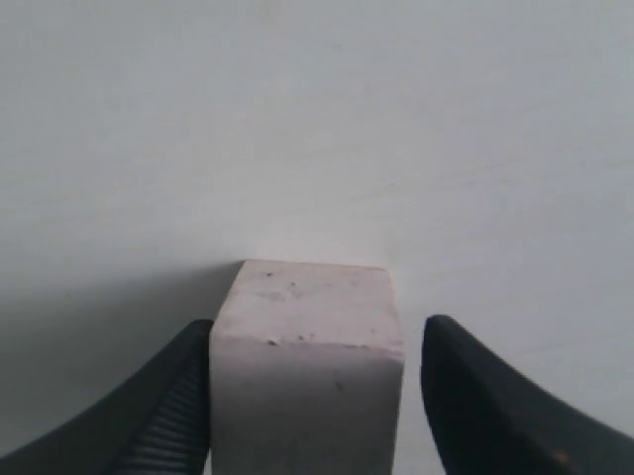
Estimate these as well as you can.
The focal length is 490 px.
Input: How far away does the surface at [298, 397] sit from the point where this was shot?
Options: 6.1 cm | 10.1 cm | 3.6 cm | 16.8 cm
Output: 10.1 cm
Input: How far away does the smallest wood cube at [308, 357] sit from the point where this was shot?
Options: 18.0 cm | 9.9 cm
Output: 9.9 cm
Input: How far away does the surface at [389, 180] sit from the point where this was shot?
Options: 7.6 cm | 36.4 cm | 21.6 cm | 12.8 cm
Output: 12.8 cm
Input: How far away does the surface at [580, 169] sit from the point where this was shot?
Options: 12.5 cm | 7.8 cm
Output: 12.5 cm
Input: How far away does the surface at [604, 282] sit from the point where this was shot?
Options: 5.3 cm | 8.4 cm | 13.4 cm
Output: 13.4 cm
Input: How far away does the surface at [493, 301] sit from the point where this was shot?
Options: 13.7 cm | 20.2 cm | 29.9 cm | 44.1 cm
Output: 13.7 cm
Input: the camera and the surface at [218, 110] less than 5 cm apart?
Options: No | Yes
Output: No
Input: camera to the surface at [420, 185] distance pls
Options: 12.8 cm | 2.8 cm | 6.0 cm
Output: 12.8 cm
